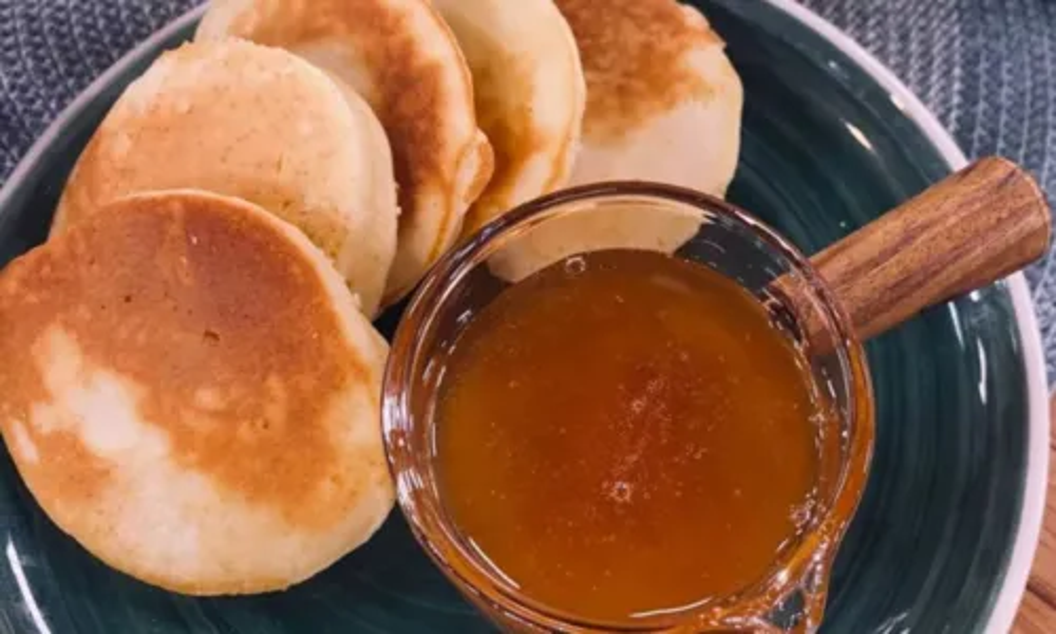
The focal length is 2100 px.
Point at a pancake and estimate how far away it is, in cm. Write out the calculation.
Pixel: (252, 151)
Edge pixels: (112, 108), (391, 193)
Size in the image = sqrt((391 - 112)^2 + (193 - 108)^2) = 292 px
True size ≈ 5.5 cm
Depth = focal length * true size / size in the image = 2100 * 5.5 / 292 = 39.6 cm
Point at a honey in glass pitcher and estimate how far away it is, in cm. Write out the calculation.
Pixel: (626, 436)
Edge pixels: (440, 406), (816, 465)
Size in the image = sqrt((816 - 440)^2 + (465 - 406)^2) = 381 px
True size ≈ 6.8 cm
Depth = focal length * true size / size in the image = 2100 * 6.8 / 381 = 37.5 cm
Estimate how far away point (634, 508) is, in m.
0.366
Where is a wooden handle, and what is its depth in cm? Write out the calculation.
Pixel: (938, 246)
Edge pixels: (837, 294), (1042, 193)
Size in the image = sqrt((1042 - 837)^2 + (294 - 193)^2) = 229 px
True size ≈ 4.3 cm
Depth = focal length * true size / size in the image = 2100 * 4.3 / 229 = 39.4 cm
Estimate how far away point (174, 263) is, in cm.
38.6
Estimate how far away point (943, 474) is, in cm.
40.8
